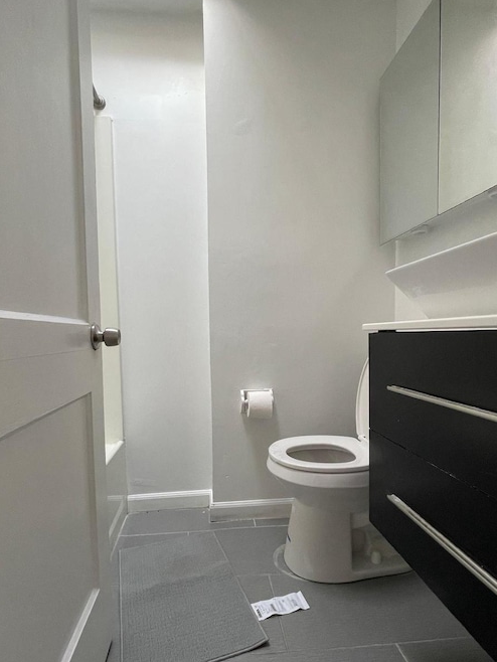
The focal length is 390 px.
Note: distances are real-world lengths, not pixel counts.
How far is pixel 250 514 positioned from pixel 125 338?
1.04 metres

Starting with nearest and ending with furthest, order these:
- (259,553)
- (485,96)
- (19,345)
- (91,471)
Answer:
(19,345)
(91,471)
(485,96)
(259,553)

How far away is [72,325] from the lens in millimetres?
798

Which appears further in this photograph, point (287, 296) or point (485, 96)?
point (287, 296)

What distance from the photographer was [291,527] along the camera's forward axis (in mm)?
1431

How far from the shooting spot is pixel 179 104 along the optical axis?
6.30 feet

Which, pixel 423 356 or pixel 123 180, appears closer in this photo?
pixel 423 356

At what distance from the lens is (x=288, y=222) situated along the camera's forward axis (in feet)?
6.01

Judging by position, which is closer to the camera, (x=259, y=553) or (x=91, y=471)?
(x=91, y=471)

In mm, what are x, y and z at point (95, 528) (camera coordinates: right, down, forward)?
(-376, 485, 903)

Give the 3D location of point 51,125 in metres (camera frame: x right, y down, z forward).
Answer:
(-0.38, -0.39, 0.74)

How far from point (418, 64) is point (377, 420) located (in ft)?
4.47

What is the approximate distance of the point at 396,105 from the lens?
1701 millimetres

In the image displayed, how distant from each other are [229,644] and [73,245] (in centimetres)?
113

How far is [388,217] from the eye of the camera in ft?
5.84

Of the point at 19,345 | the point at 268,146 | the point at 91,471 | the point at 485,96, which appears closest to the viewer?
the point at 19,345

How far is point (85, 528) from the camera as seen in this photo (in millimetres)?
845

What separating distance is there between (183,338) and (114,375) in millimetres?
382

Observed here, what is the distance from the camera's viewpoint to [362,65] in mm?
1845

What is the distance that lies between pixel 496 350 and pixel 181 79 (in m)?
1.90

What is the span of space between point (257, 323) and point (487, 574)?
1289 mm

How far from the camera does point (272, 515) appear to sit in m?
1.80

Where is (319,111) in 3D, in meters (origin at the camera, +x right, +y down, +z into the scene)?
(0.32, -0.99, 1.84)
